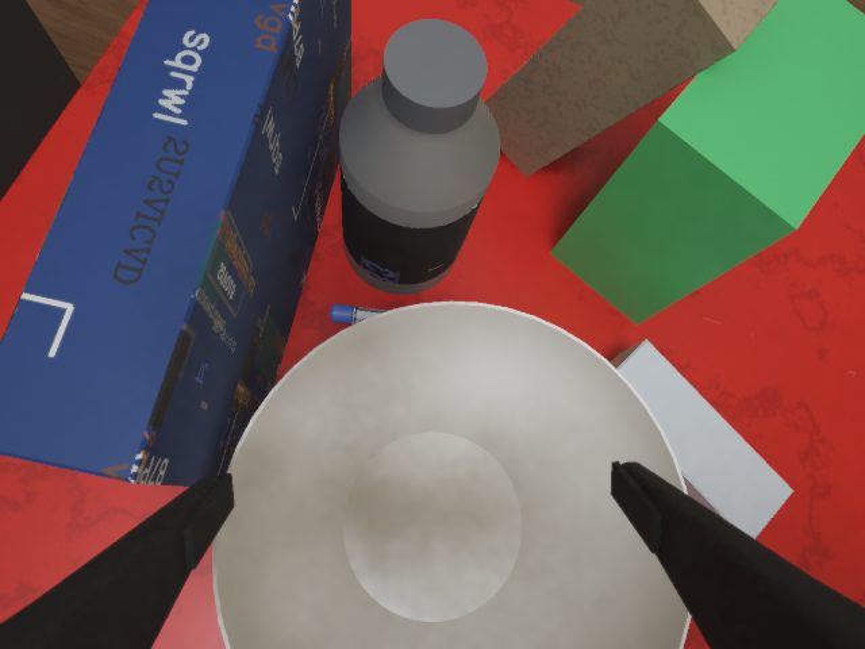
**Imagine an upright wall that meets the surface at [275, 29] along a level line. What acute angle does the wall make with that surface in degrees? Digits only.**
90

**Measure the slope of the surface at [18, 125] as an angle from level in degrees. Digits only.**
90

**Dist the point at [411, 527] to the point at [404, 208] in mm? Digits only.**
135

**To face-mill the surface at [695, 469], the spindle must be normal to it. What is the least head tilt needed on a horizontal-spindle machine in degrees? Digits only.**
90

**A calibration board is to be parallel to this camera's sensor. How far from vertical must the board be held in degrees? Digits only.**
73

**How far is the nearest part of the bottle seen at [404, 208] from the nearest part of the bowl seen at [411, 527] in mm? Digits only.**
29

